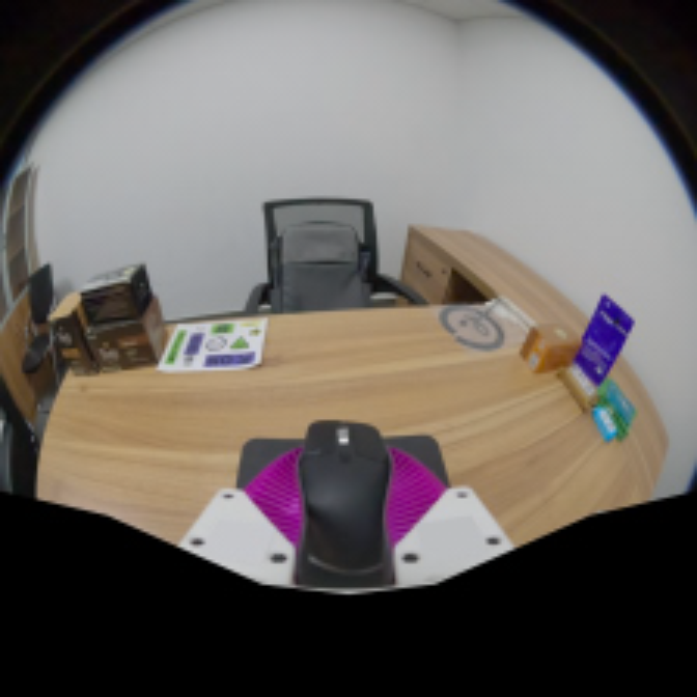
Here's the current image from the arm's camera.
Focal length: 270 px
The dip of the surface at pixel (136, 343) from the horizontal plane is 88 degrees.
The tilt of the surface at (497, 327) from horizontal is 1 degree.
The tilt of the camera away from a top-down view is 50 degrees.
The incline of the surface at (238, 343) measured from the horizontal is 1 degree.
